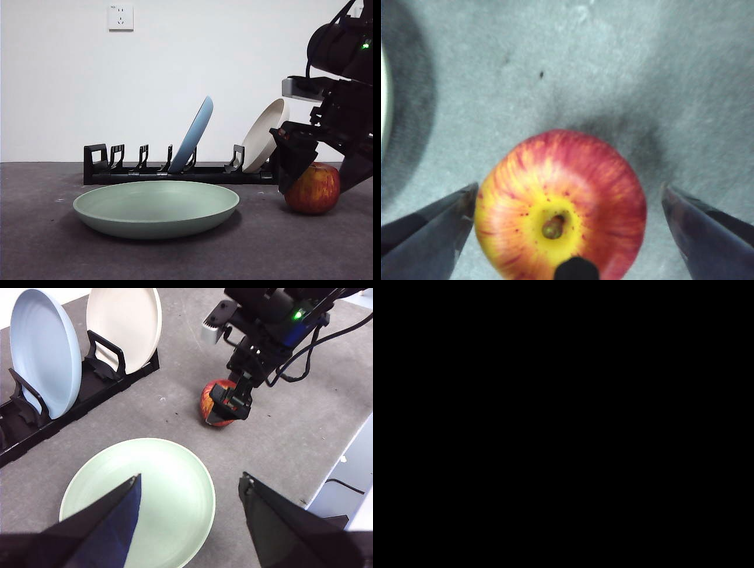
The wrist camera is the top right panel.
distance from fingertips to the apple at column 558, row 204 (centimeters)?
3.8cm.
